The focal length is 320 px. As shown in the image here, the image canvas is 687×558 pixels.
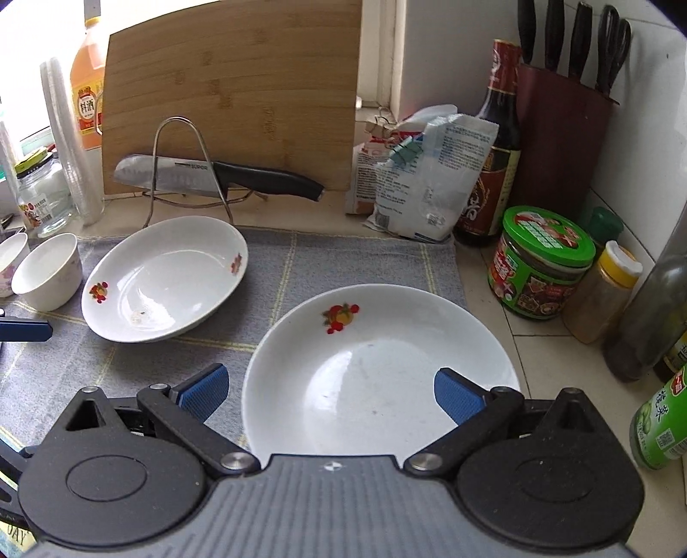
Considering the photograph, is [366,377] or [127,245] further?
[127,245]

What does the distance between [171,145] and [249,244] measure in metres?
0.166

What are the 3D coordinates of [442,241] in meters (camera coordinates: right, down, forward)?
(0.121, -0.059, 0.337)

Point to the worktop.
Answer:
(537, 339)

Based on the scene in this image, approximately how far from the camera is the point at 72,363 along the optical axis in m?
0.224

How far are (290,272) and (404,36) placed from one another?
0.324 metres

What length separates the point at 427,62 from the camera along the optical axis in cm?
30.9

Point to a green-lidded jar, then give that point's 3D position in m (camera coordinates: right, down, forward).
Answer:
(541, 262), at (0.180, -0.027, 0.233)

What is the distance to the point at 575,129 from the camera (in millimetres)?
237

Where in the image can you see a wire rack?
(209, 162)

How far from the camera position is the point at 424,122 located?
328 millimetres

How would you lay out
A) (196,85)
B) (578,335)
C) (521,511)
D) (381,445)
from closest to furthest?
(521,511)
(381,445)
(578,335)
(196,85)

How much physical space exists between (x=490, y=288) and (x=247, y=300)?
24.6 cm

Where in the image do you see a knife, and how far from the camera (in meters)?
[266,180], 0.324 meters

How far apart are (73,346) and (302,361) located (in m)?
0.238

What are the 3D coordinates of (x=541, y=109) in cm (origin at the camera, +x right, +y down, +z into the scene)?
(22.1, -19.6, 24.3)

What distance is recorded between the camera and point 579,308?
0.821 feet

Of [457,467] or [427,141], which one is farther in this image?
[427,141]

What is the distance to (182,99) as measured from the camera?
0.994 ft

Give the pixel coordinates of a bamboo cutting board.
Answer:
[232, 86]

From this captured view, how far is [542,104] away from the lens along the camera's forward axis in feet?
0.786

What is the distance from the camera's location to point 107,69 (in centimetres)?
27.7
